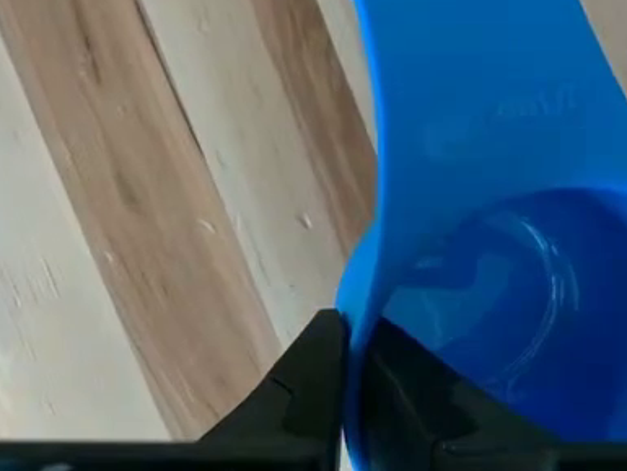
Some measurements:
Input: Work out how far the blue cup at column 544, row 321 is from the camera's viewpoint.
Output: Roughly 0.130m.
Input: Depth reading at pixel column 70, row 13?
Output: Close to 0.148m.
Input: i need the depth for pixel column 512, row 180
Output: About 0.092m from the camera.
Input: Say how far pixel column 531, row 70 is from the blue cup at column 544, row 321.
Output: Close to 0.065m.
Input: How far apart, point to point, are pixel column 512, row 180 and pixel column 118, row 35?
Output: Just about 0.115m.
Input: Camera-wise, pixel column 531, row 70 or pixel column 285, row 121, which is closer?
Output: Pixel column 531, row 70, by the look of it.
